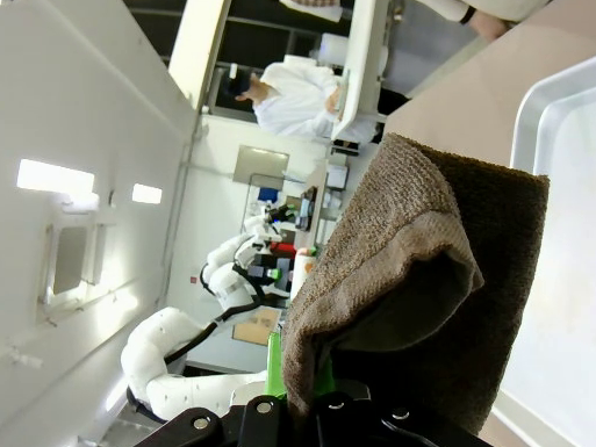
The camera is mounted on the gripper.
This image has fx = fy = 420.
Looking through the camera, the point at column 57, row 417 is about 284cm away.
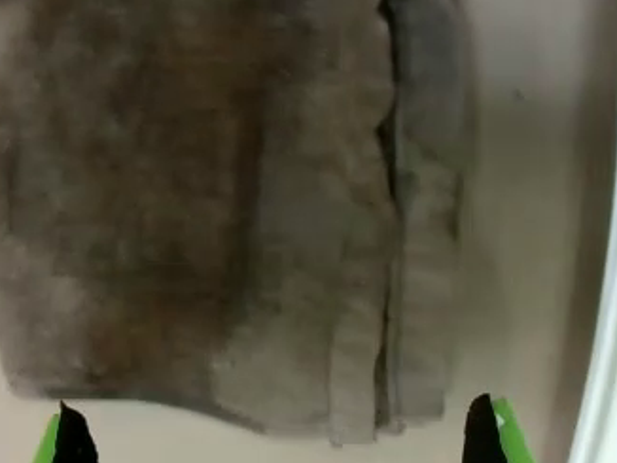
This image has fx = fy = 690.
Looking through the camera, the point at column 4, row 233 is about 24cm away.
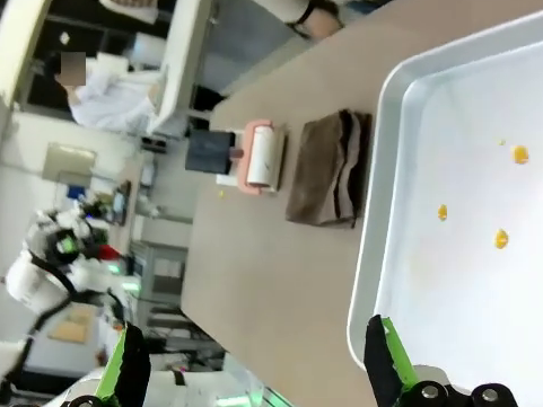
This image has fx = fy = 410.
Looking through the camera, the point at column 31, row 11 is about 497cm away.
